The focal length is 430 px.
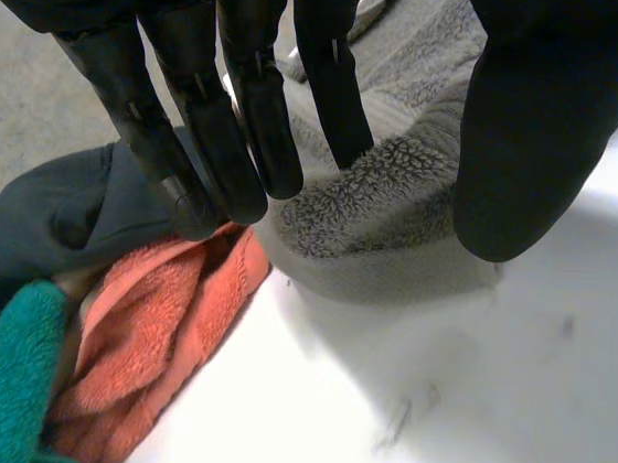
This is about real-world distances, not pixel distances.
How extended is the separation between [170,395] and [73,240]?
3.75 inches

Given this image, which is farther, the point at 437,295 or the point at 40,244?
the point at 40,244

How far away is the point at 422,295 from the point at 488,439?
50mm

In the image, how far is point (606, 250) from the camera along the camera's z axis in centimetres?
11.4

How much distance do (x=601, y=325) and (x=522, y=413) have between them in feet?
0.096

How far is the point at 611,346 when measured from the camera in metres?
0.099

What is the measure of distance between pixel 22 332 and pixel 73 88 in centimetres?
45.1

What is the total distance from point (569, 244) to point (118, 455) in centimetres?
23.7

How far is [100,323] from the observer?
219 millimetres

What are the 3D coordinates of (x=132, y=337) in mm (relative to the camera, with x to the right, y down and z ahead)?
(-91, 55, 222)

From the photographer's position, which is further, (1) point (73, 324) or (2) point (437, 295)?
(1) point (73, 324)

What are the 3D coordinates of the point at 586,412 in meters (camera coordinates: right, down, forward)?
(0.063, 0.041, 0.095)

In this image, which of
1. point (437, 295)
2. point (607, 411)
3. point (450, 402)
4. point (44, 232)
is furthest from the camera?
point (44, 232)

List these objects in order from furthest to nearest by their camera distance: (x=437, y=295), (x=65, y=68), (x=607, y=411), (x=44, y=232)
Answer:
1. (x=65, y=68)
2. (x=44, y=232)
3. (x=437, y=295)
4. (x=607, y=411)

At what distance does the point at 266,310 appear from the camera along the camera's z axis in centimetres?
22.1

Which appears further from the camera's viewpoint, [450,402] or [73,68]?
[73,68]

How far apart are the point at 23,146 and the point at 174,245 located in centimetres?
45.8

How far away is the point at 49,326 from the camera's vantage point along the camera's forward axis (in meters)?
0.225

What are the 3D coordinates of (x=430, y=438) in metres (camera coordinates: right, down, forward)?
(0.034, 0.057, 0.117)

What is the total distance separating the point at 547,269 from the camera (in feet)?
0.399

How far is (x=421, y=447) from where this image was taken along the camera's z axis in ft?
0.384

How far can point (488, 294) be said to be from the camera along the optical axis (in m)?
0.130

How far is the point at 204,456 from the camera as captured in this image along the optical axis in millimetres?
188
